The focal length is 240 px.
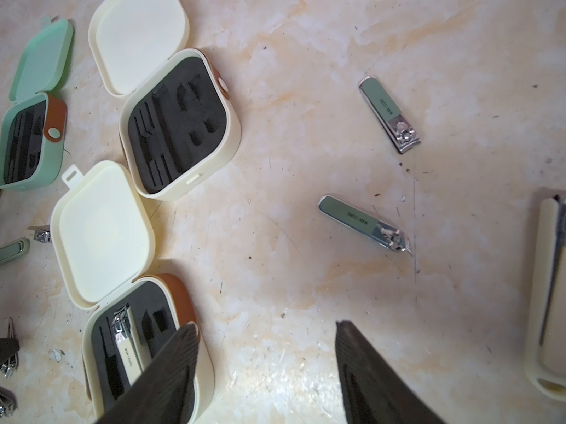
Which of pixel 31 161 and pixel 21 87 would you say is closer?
pixel 31 161

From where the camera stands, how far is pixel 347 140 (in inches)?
6.92

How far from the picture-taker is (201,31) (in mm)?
235

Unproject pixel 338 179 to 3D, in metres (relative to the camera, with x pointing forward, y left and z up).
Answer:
(0.173, -0.038, 0.022)

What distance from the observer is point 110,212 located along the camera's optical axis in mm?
208

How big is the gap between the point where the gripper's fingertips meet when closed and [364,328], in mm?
85

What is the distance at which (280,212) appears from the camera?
0.595ft

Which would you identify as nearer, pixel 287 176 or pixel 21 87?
pixel 287 176

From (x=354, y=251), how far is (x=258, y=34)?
0.638 feet

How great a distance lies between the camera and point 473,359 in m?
0.138

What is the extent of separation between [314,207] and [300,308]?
2.64 inches

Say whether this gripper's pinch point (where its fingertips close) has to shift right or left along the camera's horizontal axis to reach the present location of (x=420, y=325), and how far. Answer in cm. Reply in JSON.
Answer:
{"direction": "right", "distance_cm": 8.8}

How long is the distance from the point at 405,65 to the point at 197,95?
0.166 metres

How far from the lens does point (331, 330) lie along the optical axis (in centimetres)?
15.9

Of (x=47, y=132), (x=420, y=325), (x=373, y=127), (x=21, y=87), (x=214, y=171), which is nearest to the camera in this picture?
(x=420, y=325)

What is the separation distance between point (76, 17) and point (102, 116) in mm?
189

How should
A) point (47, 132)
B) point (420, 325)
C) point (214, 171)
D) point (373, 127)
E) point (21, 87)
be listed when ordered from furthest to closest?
point (21, 87), point (47, 132), point (214, 171), point (373, 127), point (420, 325)

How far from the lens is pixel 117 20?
237 mm

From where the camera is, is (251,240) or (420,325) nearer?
(420,325)

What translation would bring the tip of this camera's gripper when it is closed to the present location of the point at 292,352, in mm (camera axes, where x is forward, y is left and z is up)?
(69, -14, -40)

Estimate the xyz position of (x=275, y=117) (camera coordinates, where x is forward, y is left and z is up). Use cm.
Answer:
(19.5, 0.7, 7.2)

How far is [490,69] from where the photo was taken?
157 millimetres

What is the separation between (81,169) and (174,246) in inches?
6.76

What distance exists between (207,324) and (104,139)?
9.04 inches

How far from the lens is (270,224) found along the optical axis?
0.182 meters

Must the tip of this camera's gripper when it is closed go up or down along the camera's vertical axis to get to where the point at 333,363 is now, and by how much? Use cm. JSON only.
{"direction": "down", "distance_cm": 4.1}

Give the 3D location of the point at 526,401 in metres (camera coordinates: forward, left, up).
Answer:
(0.130, -0.119, -0.087)
